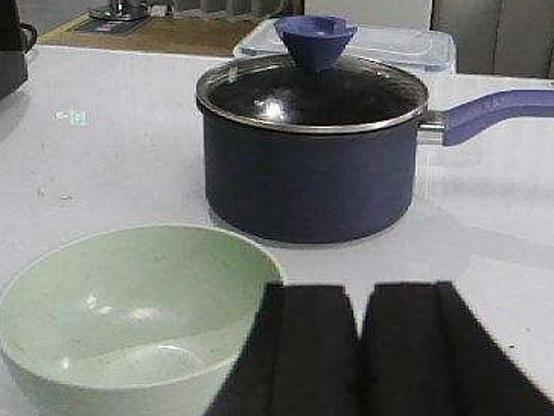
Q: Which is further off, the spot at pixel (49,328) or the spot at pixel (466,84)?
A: spot at pixel (466,84)
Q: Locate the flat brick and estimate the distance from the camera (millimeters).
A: not in this picture
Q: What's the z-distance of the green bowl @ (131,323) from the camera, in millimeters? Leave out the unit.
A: 455
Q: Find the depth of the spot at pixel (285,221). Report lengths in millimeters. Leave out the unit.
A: 523
